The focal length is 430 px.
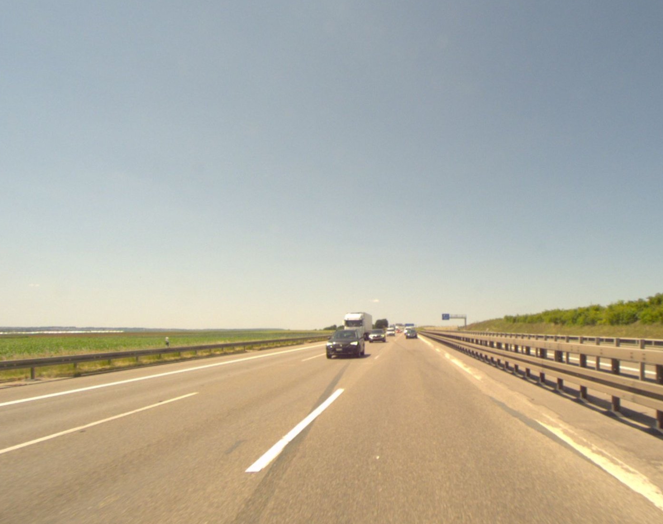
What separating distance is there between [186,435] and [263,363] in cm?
1554

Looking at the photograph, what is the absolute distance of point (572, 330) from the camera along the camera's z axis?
67.4 m

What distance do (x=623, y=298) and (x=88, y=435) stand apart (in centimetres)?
7365

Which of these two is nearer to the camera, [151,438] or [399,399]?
[151,438]

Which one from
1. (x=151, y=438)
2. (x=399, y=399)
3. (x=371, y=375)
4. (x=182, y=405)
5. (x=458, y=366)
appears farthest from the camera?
(x=458, y=366)

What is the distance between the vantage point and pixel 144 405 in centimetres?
1080

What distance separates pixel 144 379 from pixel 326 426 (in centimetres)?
1188

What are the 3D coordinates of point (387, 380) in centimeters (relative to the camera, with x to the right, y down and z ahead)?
(181, 377, 1331)

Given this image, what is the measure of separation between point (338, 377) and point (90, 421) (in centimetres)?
776

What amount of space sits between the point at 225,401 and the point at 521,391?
7.33 m

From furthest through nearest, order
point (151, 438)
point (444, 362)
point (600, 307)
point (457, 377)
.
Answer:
point (600, 307)
point (444, 362)
point (457, 377)
point (151, 438)

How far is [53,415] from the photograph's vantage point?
10.0 metres

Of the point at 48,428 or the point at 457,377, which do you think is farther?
the point at 457,377

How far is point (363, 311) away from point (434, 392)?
51.0 meters

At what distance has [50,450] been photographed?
22.6 ft

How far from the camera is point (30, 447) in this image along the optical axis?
23.4 ft

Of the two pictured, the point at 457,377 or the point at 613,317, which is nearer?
the point at 457,377

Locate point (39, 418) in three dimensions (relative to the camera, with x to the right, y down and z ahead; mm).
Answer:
(-5950, 3326, 9748)

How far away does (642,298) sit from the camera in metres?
53.9

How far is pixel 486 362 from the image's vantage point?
1758 cm

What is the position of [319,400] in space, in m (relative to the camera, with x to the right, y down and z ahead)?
(-0.25, 3.31, 10.14)

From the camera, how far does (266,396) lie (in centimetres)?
1114

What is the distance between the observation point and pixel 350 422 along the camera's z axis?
753cm
